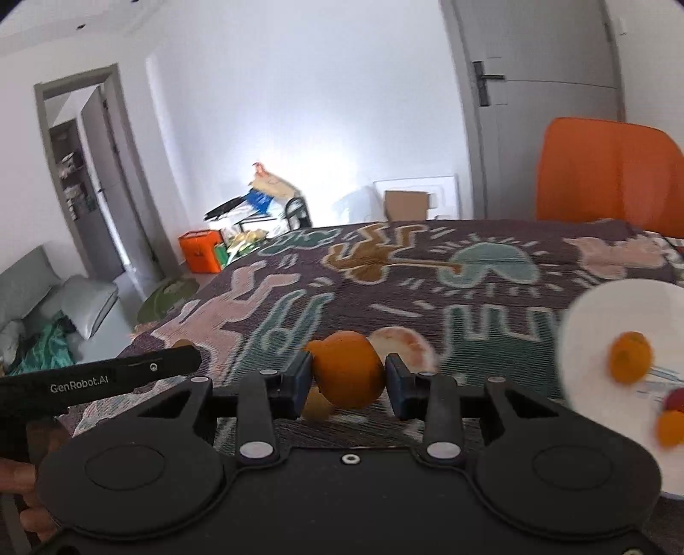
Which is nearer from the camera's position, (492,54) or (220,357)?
(220,357)

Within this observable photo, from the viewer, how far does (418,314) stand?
29.2 cm

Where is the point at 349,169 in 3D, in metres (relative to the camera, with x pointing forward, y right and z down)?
(1.753, -0.010, -0.643)

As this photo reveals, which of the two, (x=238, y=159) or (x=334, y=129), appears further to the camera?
(x=238, y=159)

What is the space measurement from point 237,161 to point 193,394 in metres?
2.239

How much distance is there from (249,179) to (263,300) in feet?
6.266

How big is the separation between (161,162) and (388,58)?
199.0 cm

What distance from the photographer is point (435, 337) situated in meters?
0.263

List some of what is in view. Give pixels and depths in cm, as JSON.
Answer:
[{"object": "orange", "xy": [349, 369], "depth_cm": 12.0}]

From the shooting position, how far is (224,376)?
0.901ft

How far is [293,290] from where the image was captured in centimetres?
38.6

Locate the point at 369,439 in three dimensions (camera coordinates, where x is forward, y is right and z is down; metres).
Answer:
(0.194, 0.012, 0.105)

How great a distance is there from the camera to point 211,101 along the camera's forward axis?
1.801 metres

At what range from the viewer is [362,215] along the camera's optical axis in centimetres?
164.0

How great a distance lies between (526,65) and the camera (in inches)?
42.68

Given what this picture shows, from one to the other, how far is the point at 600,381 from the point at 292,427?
0.226 metres

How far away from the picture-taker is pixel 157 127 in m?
2.078

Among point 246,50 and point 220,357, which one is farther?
point 246,50
